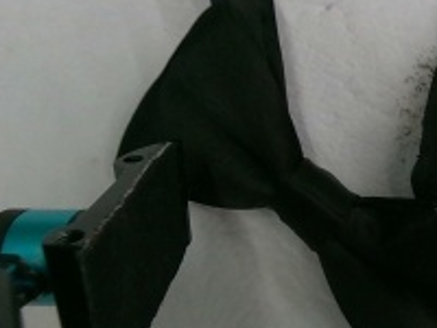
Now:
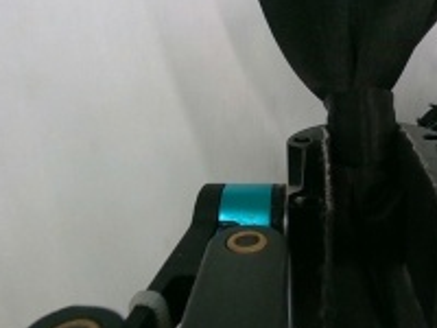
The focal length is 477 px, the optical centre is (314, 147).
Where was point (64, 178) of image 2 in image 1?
out of view
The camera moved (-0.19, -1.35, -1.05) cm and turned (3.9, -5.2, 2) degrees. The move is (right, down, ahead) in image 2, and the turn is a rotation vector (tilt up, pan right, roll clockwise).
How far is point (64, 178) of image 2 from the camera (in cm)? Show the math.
Match in image 1: out of view, so can't triangulate
Depth by eye ≈ 13.2 cm
